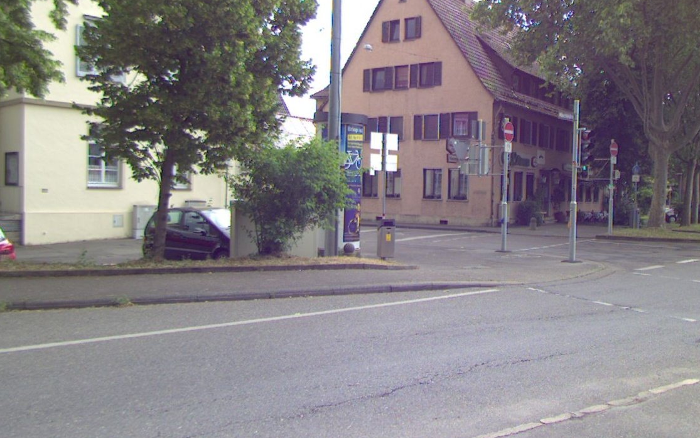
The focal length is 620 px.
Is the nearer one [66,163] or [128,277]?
[128,277]

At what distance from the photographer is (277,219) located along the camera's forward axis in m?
11.9

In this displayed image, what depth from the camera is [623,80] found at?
32.7 m

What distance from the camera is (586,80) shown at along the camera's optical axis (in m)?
34.7

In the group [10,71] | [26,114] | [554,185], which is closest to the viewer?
[10,71]

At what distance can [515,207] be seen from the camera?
113 feet

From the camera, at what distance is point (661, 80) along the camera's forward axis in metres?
31.7

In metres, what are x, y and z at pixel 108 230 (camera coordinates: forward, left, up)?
(23.64, 8.63, -0.38)

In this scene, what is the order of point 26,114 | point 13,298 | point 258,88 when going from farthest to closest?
point 26,114 → point 258,88 → point 13,298

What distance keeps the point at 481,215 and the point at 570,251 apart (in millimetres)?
13899

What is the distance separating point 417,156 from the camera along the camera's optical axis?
34.5 metres

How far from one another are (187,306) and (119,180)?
1701 centimetres

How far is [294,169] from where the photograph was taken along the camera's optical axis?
39.4 feet

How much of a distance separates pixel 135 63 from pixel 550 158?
32.0 metres

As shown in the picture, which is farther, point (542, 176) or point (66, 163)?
point (542, 176)

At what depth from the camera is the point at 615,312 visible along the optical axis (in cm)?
810

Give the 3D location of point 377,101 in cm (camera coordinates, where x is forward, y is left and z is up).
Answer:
(3631, -169, 664)

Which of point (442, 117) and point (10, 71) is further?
point (442, 117)

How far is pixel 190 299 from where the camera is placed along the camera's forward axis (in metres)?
8.76

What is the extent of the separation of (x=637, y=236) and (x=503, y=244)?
7.65 meters

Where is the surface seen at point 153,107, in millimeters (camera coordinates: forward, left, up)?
(11322, 3409, 1880)

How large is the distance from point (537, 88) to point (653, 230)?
16093mm

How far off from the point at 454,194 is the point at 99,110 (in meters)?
23.7
